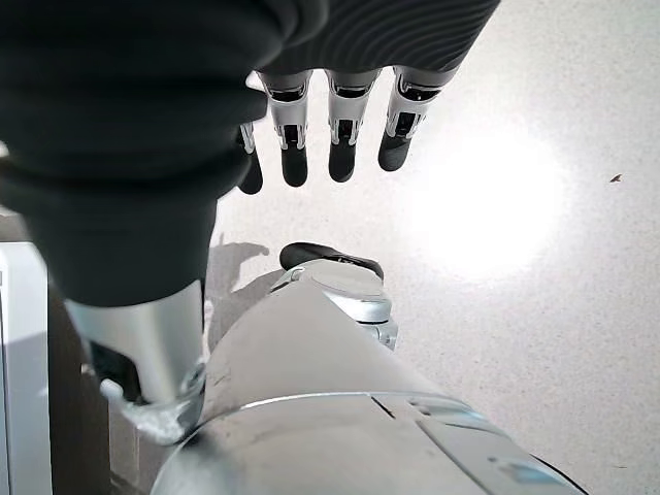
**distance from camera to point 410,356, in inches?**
approx. 24.3 in

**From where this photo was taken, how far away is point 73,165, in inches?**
approx. 1.8 in

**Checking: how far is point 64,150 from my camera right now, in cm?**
approx. 4.3 cm

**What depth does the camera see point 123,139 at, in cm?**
approx. 4.4 cm

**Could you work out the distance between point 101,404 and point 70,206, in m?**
approx. 0.849 m

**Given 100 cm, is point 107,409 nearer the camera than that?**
yep

